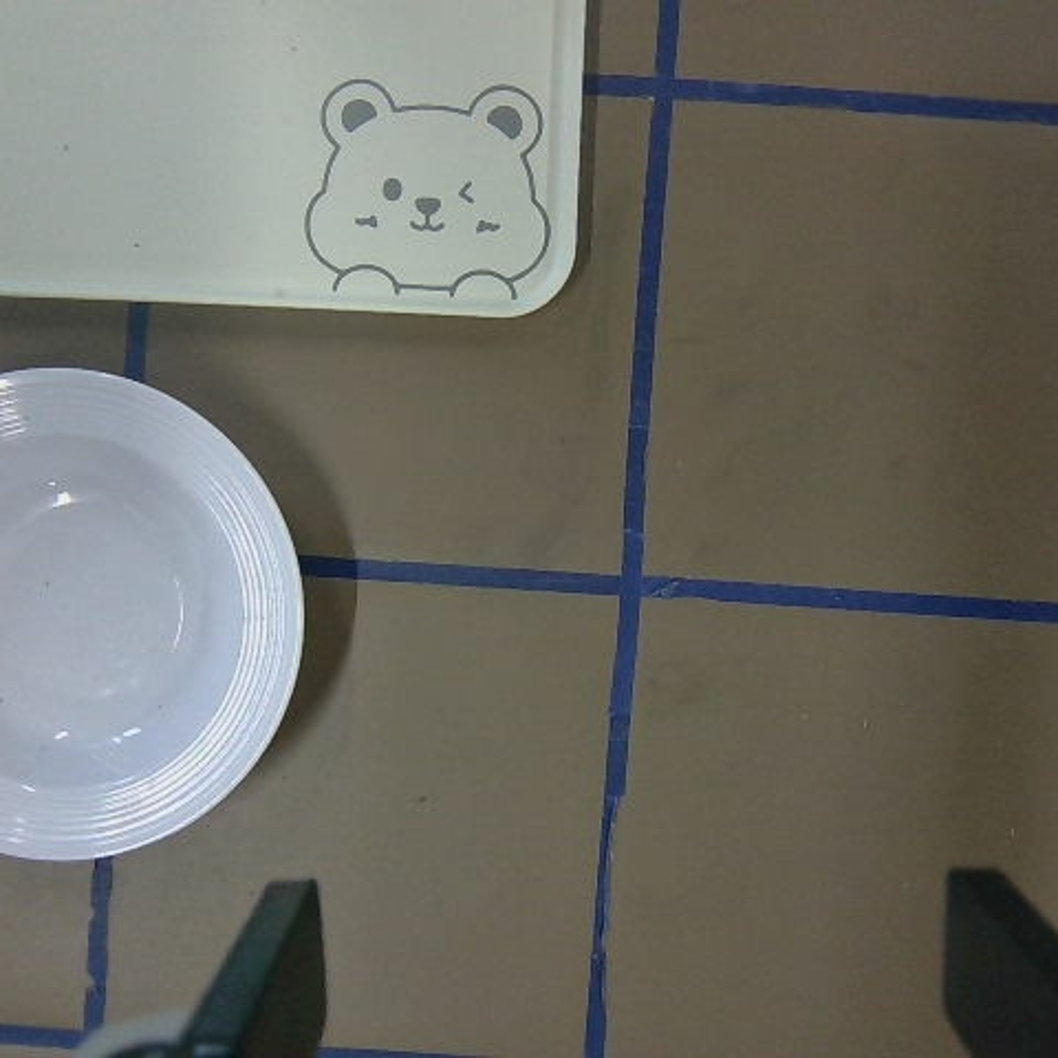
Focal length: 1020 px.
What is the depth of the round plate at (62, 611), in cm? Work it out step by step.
Actual size ~ 22.7 cm
Opposite edges: (72, 369), (72, 860)
Size in the image = 860 - 369 = 491 px
Distance from the camera = focal length * actual size / size in the image = 1020 * 22.7 / 491 = 47.2 cm
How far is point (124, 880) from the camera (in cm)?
49.9
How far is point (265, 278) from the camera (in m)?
0.491
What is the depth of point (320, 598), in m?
0.497
